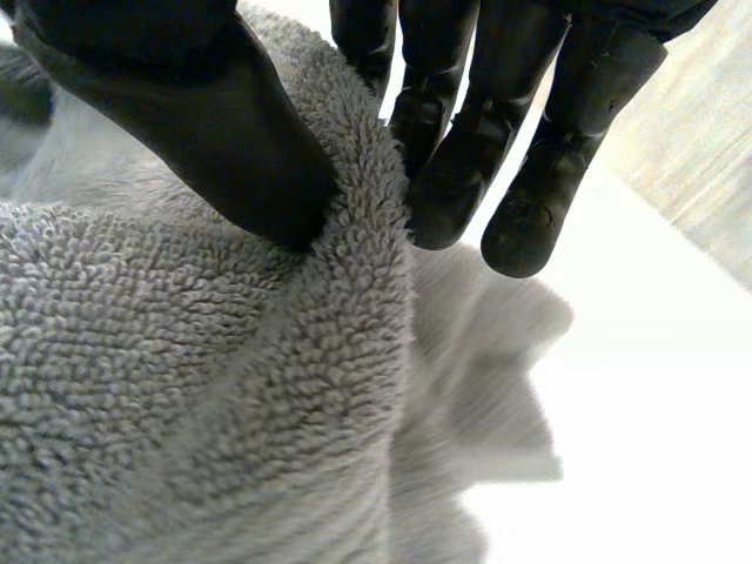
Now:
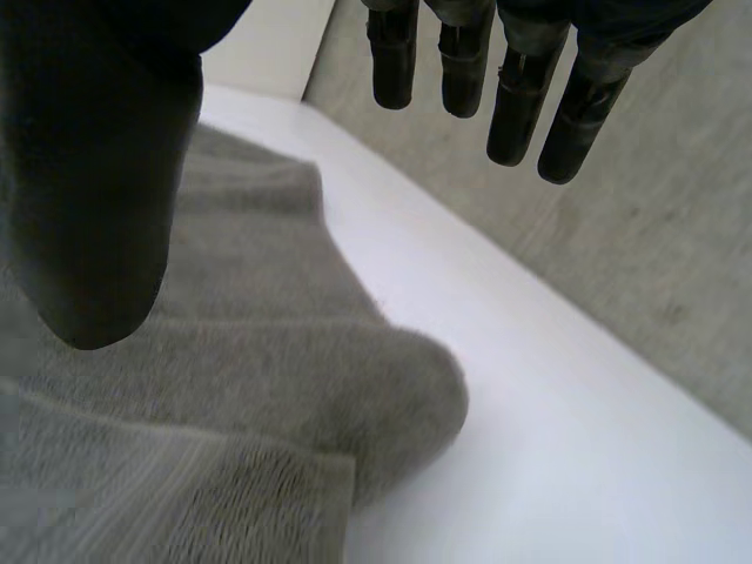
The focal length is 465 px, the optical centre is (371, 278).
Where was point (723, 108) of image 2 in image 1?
out of view
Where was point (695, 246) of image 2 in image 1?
out of view
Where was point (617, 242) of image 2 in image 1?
out of view
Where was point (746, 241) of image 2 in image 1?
out of view
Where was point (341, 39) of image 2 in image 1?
out of view
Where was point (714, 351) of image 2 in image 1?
out of view
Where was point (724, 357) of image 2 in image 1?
out of view
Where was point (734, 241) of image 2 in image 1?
out of view
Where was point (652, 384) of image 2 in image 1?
out of view
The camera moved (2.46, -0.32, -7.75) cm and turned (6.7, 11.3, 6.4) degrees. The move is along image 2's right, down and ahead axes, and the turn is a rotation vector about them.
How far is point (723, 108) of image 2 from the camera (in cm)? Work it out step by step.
Same point in image 1: out of view, so can't triangulate
Depth by eye ≈ 51.7 cm
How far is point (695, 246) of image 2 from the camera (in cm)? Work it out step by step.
Same point in image 1: out of view, so can't triangulate
Depth by eye ≈ 54.9 cm
